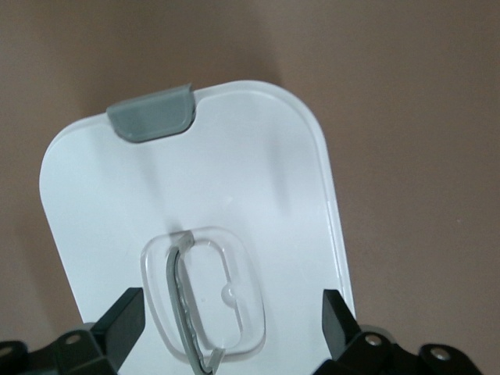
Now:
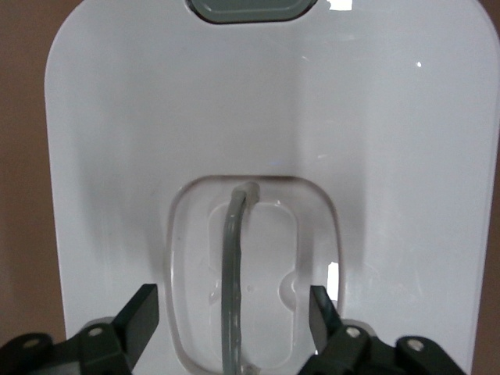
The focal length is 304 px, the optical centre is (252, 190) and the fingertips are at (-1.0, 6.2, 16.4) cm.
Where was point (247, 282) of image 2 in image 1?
[200, 296]
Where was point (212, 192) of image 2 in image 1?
[165, 244]
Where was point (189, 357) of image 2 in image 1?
[177, 349]
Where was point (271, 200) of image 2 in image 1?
[202, 242]
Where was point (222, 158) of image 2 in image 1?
[165, 223]
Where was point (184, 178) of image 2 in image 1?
[145, 239]
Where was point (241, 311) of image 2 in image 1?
[200, 315]
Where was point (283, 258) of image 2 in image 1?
[219, 277]
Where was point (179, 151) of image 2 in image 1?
[137, 223]
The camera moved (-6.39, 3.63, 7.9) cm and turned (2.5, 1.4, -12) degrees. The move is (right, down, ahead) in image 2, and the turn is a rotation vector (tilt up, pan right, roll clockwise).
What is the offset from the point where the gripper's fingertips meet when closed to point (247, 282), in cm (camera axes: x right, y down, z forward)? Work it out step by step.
Same point in image 1: (200, 296)
Lens distortion: small
Corrected for the turn = (200, 296) rotated by (-2.5, -1.4, 12) degrees = (169, 297)
Shift in x = 169 - 247 = -78 px
Pixels from centre = 169 - 252 = -83 px
Depth = (focal length × move right - pixels from centre × move ahead) / shift = (304 × (-6.39) - (-83) × 7.9) / (-78) = (-1942.56 - (-655.7)) / (-78) = -1286.86 / (-78) = 16.5 cm
Right of the camera = (x - centre x) × depth / focal length = (247 - 252) × 16.5 / 304 = -0.3 cm
Down from the camera = (y - centre y) × depth / focal length = (282 - 190) × 16.5 / 304 = 5.0 cm
Offset = (right, down, depth) - fingertips = (-0.3, 5.0, 16.5) - (-1.0, 6.2, 16.4) = (0.7, -1.2, 0.1) cm
Between the fingers? maybe
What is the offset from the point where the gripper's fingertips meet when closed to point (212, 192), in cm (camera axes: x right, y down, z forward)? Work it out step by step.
Same point in image 1: (165, 244)
Lens distortion: small
Corrected for the turn = (165, 244) rotated by (-2.5, -1.4, 12) degrees = (145, 238)
Shift in x = 145 - 212 = -67 px
Pixels from centre = 145 - 252 = -107 px
Depth = (focal length × move right - pixels from centre × move ahead) / shift = (304 × (-6.39) - (-107) × 7.9) / (-67) = (-1942.56 - (-845.3)) / (-67) = -1097.26 / (-67) = 16.4 cm
Right of the camera = (x - centre x) × depth / focal length = (212 - 252) × 16.4 / 304 = -2.2 cm
Down from the camera = (y - centre y) × depth / focal length = (192 - 190) × 16.4 / 304 = 0.1 cm
Offset = (right, down, depth) - fingertips = (-2.2, 0.1, 16.4) - (-1.0, 6.2, 16.4) = (-1.2, -6.1, 0.0) cm
Between the fingers? no
